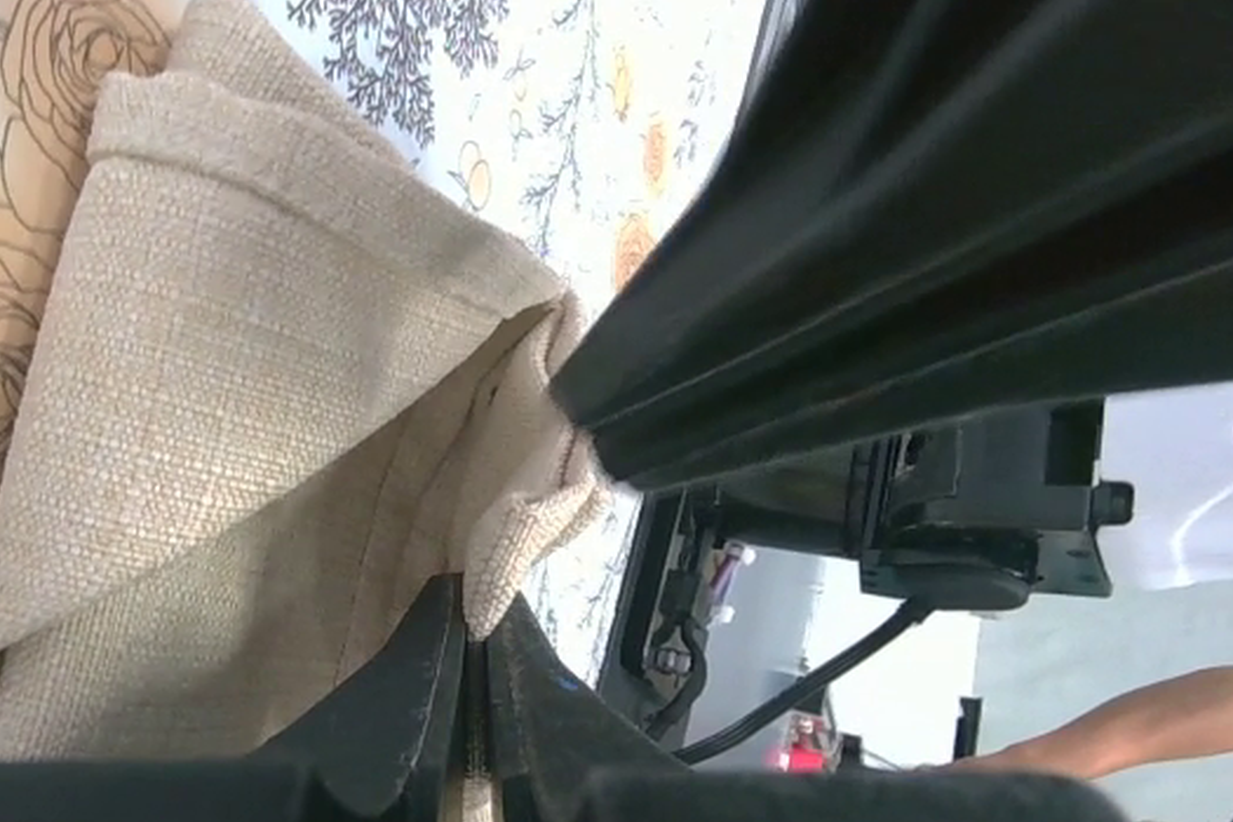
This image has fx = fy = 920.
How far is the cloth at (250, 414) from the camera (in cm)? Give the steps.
Real size ≈ 7.7 cm
Edge pixels: (34, 355), (600, 510)
Size in pixels = √((600 - 34)² + (510 - 355)²) = 587 px
Depth = focal length × real size / size in pixels = 920 × 7.7 / 587 = 12.1 cm
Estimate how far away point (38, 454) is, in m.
0.104
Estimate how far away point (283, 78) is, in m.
0.124
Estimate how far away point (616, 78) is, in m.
0.261
